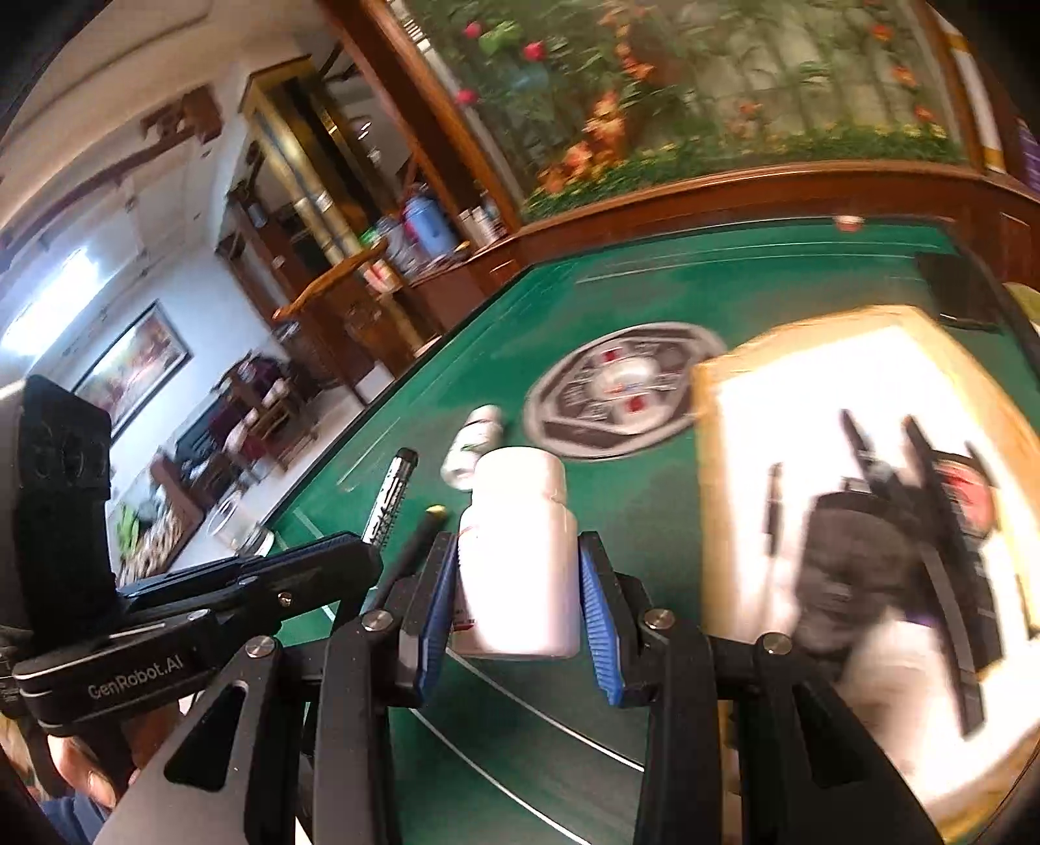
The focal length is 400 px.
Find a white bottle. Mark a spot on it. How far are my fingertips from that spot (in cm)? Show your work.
Where the fingertips would meet: at (521, 548), depth ≈ 12.9 cm
White bottle: at (518, 608), depth ≈ 9.2 cm
Ahead = object depth − fingertip depth = 9.2 − 12.9 = -3.7 cm
Right of the fingertips ≈ -0.1 cm
Down from the fingertips ≈ 0.6 cm
Distance = √(ahead² + right² + down²) = √((-3.7)² + (-0.1)² + 0.6²) = 3.7 cm
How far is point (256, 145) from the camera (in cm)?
203.1
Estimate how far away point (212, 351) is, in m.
3.665
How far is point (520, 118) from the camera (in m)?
1.147
